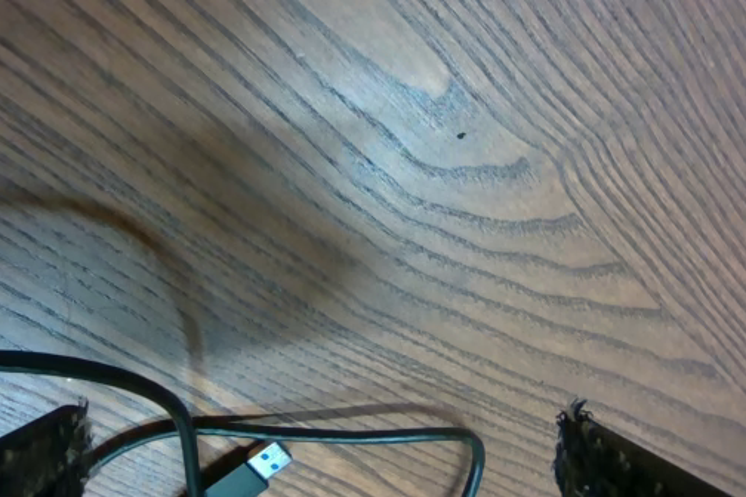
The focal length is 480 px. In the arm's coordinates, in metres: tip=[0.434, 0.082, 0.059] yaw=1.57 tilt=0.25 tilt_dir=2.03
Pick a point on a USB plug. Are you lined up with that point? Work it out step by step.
USB plug: at (255, 474)
Spot straight below the gripper: (281, 303)
Error right in the picture ≈ -0.011 m
Error up in the picture ≈ -0.063 m
Picture right, in the arm's axes = (cos(yaw), sin(yaw)) = (cos(1.57), sin(1.57)) = (0.001, 1.000)
Picture up, in the arm's axes = (-sin(yaw), cos(yaw)) = (-1.000, 0.001)
Move = error right * picture right + error up * picture up = -0.011 * (0.001, 1.000) + (-0.063) * (-1.000, 0.001) = (0.063, -0.011) m
Target = tip + move = (0.434, 0.082) + (0.063, -0.011) = (0.497, 0.071) m
Length of the move = sqrt(0.063^2 + (-0.011)^2) = 0.064 m
Lined up (within 0.02 m)? 0.064 >= 0.02, so no
